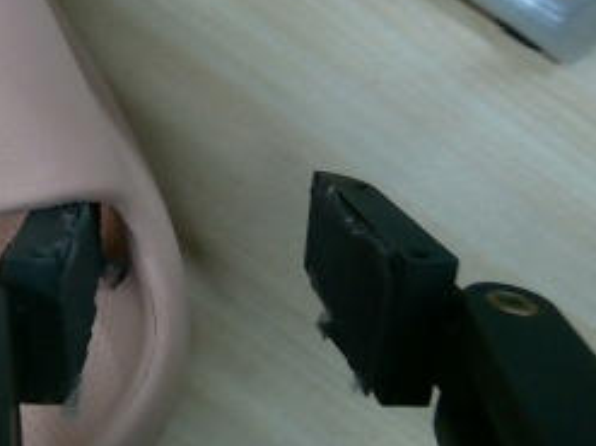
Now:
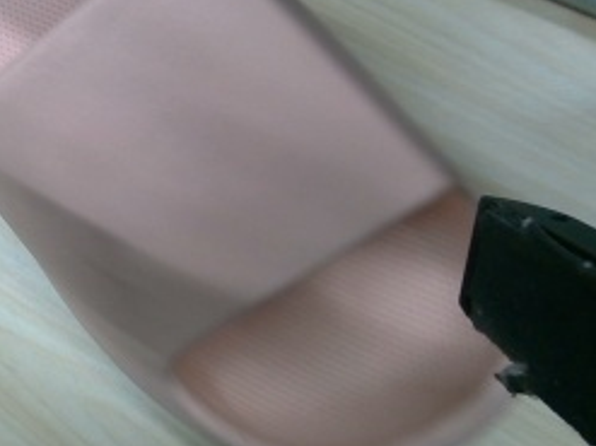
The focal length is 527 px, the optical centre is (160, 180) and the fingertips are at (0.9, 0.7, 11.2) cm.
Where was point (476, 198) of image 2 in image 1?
[308, 171]
